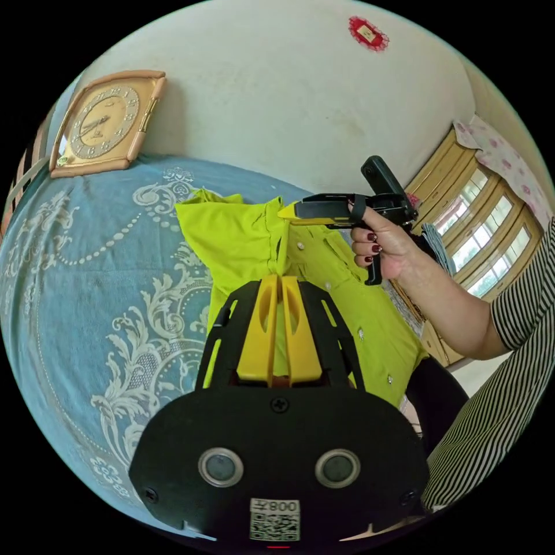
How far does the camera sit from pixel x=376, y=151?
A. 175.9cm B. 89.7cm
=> B
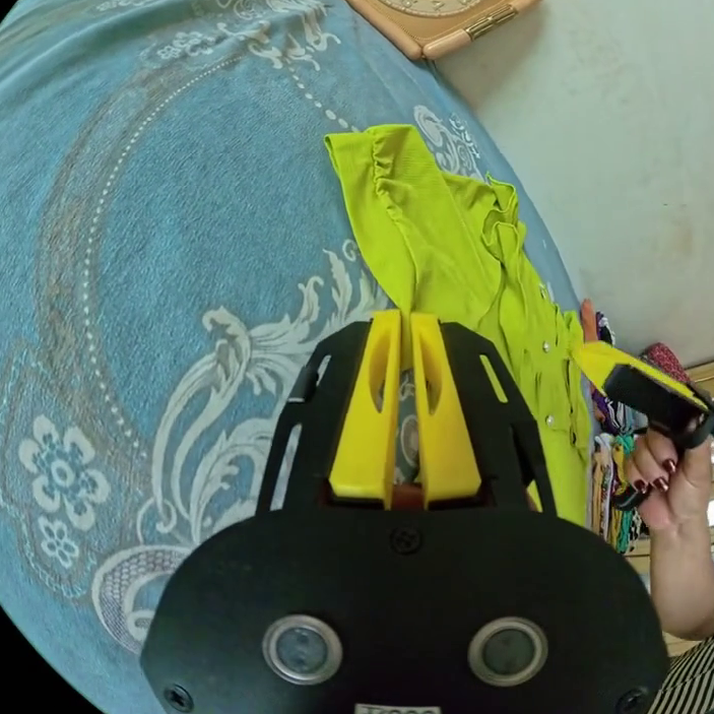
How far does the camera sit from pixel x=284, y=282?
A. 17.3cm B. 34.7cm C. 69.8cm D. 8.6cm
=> A
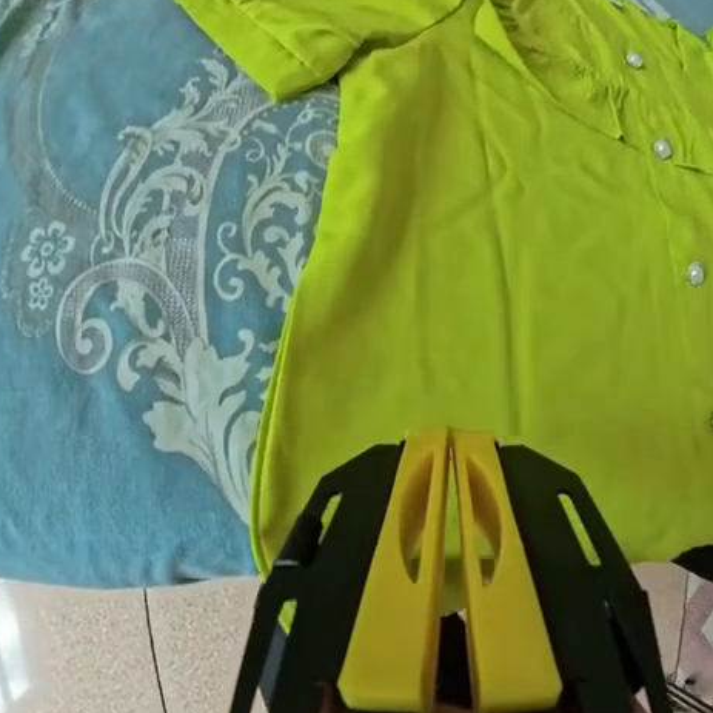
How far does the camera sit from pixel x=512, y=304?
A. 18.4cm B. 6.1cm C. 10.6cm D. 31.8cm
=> D
